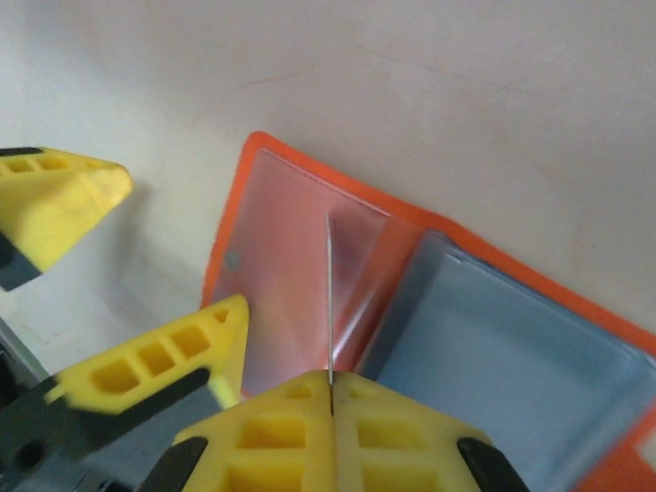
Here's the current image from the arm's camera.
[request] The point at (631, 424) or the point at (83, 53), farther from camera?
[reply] the point at (83, 53)
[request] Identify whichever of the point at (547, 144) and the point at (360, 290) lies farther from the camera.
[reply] the point at (360, 290)
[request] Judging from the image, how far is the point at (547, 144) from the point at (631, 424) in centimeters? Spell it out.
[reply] eight centimetres
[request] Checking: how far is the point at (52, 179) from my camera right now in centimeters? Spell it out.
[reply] seventeen centimetres
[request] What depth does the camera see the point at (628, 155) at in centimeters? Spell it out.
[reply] ten centimetres
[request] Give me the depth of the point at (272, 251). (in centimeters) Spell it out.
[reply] sixteen centimetres
